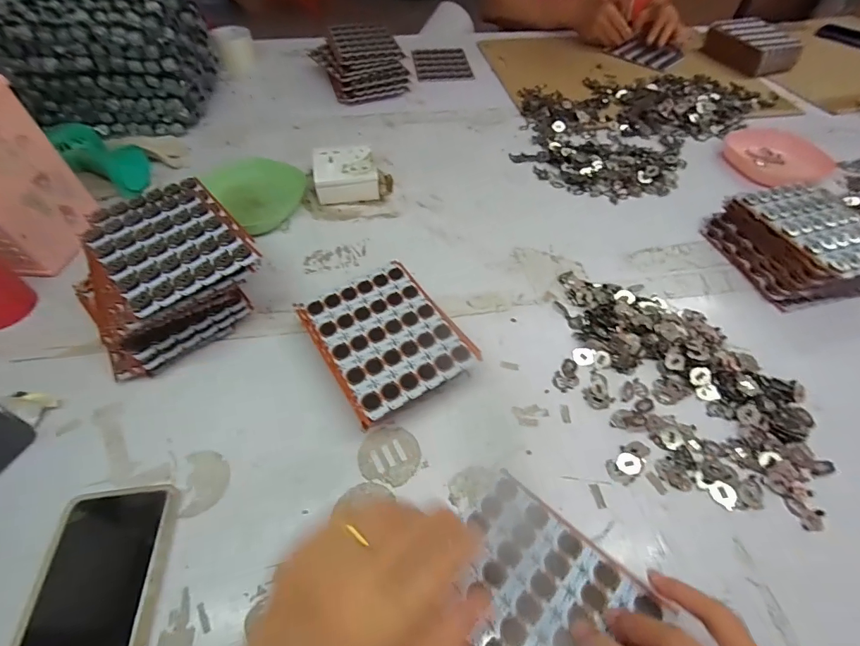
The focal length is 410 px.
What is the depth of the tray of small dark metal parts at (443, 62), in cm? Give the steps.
Endpoints: (413, 65), (469, 62)
Actual size ~ 11.9 cm
Apparent size = sqrt((469 - 413)**2 + (65 - 62)**2) = 56 px
Depth = focal length * actual size / apparent size = 410 * 11.9 / 56 = 87.1 cm
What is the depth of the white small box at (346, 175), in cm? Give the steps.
Endpoints: (312, 175), (378, 175)
Actual size ~ 9.6 cm
Apparent size = 378 - 312 = 66 px
Depth = focal length * actual size / apparent size = 410 * 9.6 / 66 = 59.6 cm
